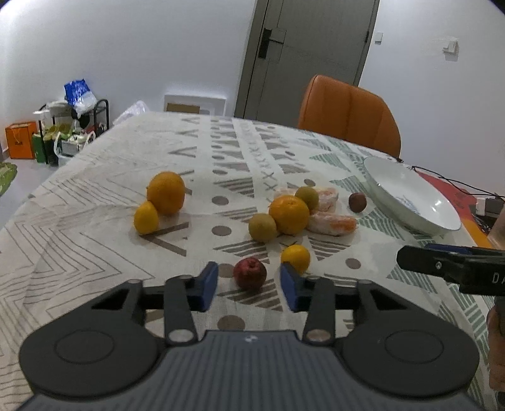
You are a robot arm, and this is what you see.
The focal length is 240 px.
Q1. To drop the lemon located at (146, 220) out of the shot soonest, which way should the camera pan, right or left?
A1. Right.

Q2. Ignoring the half of the frame that the lemon is missing from, which half remains to look at, right or left?
A2. Left.

